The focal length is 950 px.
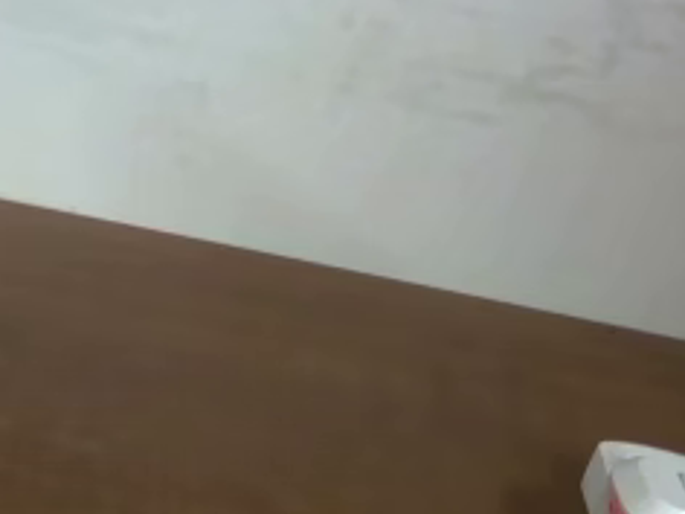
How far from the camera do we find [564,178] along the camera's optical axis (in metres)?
0.622

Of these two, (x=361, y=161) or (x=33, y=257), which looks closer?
(x=33, y=257)

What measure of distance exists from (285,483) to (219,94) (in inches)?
10.91

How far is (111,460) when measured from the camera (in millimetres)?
395

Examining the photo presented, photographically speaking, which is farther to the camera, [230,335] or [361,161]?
[361,161]

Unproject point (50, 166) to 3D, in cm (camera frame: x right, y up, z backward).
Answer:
(-19.5, 6.1, -61.3)

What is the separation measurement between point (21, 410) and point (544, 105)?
0.360 meters

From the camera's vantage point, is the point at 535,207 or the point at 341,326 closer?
the point at 341,326

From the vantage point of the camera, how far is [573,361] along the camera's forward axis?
59.7 centimetres

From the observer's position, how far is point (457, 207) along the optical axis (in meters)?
0.628

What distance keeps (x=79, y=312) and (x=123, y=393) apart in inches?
3.21

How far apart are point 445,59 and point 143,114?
18.5 cm

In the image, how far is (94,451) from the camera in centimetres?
39.6

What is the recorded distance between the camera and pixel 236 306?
557 millimetres

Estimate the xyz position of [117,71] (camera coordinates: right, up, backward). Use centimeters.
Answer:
(-14.2, 11.8, -58.9)

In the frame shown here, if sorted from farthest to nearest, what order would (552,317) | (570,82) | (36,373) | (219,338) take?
(552,317)
(570,82)
(219,338)
(36,373)

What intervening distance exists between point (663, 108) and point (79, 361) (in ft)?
1.209

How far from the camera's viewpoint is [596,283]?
64.9 centimetres

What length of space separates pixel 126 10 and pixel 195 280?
17.1 cm

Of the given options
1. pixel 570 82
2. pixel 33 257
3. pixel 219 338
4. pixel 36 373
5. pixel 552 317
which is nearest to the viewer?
pixel 36 373

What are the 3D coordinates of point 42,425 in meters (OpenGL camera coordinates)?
(-0.134, -0.075, -0.404)

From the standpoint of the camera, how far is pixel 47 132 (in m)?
0.603

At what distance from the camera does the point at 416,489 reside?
43.5cm
